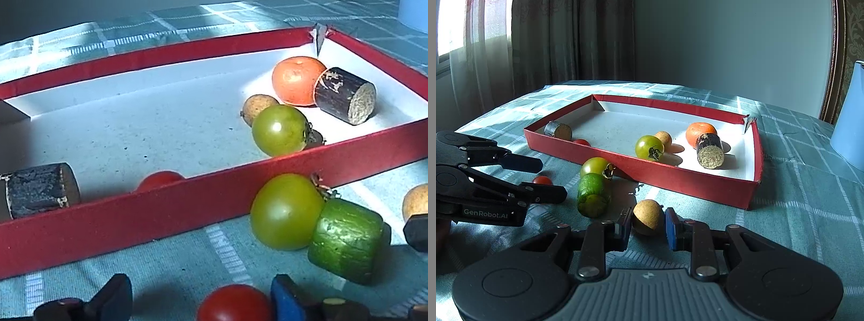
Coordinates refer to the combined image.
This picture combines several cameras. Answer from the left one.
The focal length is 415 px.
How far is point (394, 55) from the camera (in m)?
0.407
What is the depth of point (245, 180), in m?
0.190
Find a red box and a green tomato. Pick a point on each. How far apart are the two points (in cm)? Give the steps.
Red box: at (159, 213), depth ≈ 18.6 cm
Green tomato: at (280, 130), depth ≈ 23.2 cm
Difference in the image plane ≈ 7.7 cm
Depth difference = 23.2 − 18.6 = 4.6 cm
Distance = √(difference in the image plane² + depth difference²) = √(7.7² + 4.6²) = 9.0 cm
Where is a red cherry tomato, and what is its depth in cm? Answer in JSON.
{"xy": [234, 317], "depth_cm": 13.8}
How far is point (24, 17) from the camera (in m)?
1.044
